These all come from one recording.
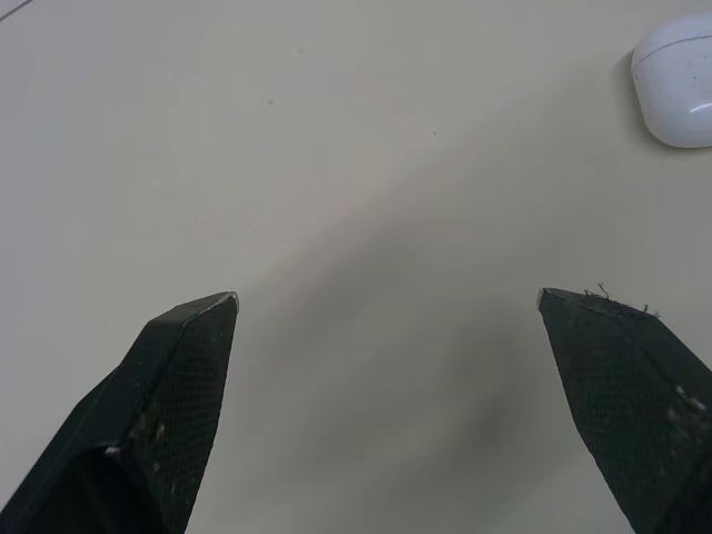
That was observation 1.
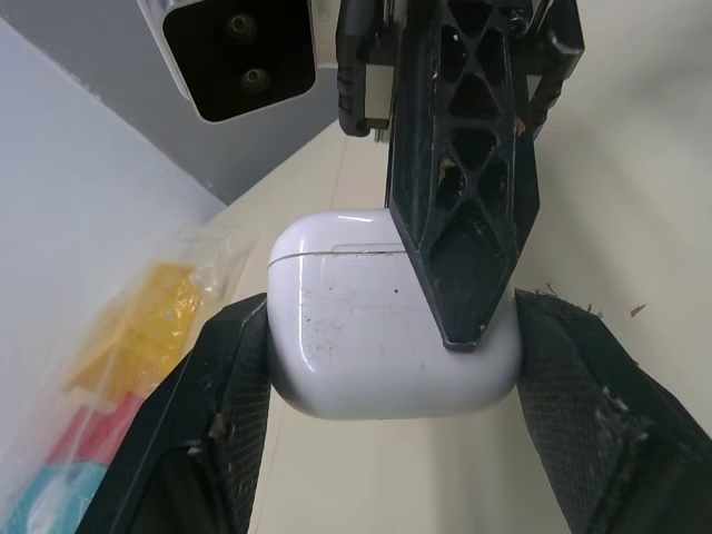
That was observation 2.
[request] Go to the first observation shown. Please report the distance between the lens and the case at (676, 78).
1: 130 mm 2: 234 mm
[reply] 1: 130 mm
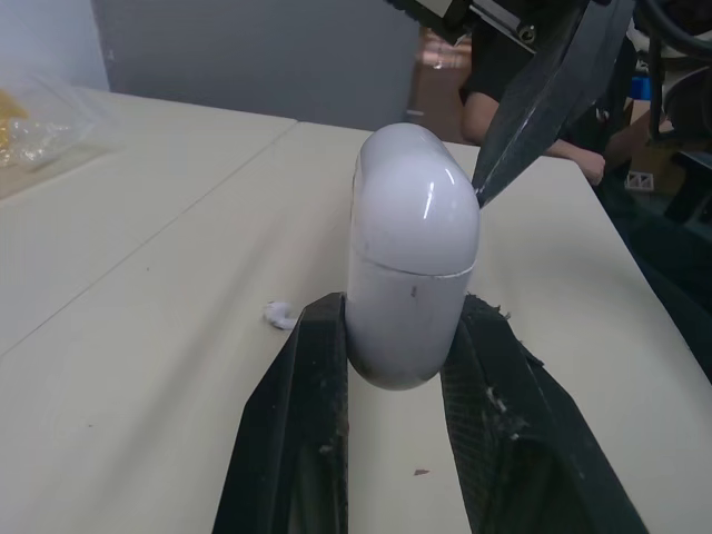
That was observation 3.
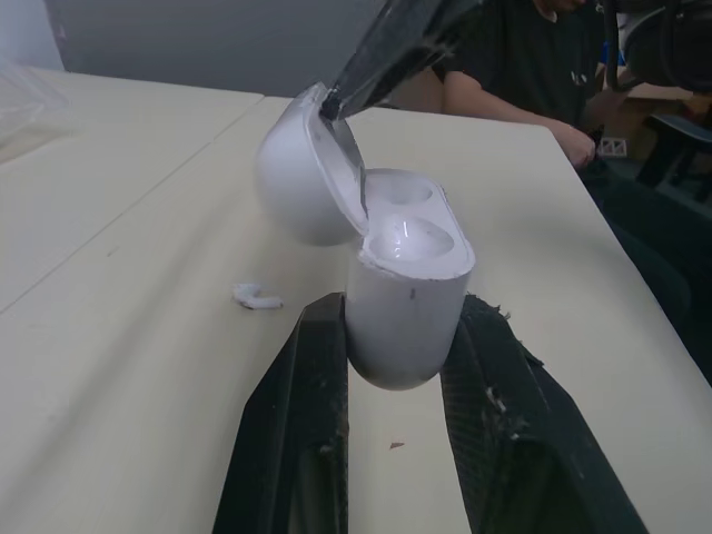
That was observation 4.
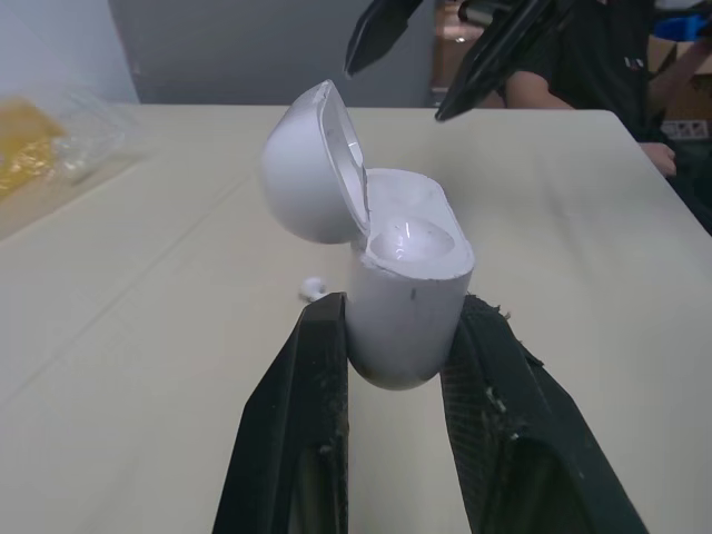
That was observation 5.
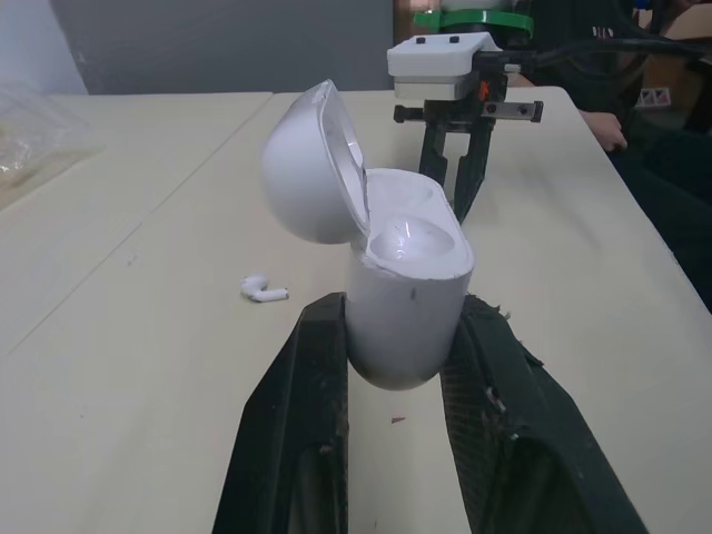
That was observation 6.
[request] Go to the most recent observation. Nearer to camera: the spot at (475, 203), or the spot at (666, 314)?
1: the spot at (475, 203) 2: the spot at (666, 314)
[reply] 2: the spot at (666, 314)
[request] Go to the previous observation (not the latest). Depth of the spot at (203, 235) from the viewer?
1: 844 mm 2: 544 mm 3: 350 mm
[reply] 3: 350 mm
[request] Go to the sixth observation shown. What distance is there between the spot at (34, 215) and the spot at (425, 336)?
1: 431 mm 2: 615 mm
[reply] 1: 431 mm
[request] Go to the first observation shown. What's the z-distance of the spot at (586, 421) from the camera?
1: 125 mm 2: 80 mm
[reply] 2: 80 mm
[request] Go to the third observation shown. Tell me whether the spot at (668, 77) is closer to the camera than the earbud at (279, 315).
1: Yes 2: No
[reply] 1: Yes
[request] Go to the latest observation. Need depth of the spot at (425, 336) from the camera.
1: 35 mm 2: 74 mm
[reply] 2: 74 mm
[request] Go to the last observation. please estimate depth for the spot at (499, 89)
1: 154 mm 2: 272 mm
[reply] 2: 272 mm
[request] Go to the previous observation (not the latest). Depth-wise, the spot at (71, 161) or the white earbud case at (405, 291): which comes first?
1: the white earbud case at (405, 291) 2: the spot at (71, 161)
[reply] 1: the white earbud case at (405, 291)
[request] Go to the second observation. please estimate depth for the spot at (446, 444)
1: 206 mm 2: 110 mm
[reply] 1: 206 mm
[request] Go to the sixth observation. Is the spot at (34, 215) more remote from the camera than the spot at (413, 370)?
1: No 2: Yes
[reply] 2: Yes
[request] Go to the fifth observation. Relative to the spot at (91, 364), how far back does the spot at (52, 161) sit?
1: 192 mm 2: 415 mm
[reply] 1: 192 mm
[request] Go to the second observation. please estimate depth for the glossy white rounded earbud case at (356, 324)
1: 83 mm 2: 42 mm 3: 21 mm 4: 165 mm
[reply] 1: 83 mm
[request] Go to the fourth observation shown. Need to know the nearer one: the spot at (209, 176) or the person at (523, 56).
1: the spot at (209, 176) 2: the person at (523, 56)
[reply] 1: the spot at (209, 176)
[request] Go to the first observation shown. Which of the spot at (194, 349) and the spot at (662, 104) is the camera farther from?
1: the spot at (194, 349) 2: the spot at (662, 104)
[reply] 2: the spot at (662, 104)
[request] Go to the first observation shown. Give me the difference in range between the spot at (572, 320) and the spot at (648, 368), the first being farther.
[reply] 22 mm.
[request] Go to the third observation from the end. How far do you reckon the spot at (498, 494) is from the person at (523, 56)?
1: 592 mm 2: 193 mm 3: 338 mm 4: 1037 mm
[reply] 4: 1037 mm
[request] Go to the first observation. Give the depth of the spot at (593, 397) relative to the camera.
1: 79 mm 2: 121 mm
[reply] 1: 79 mm
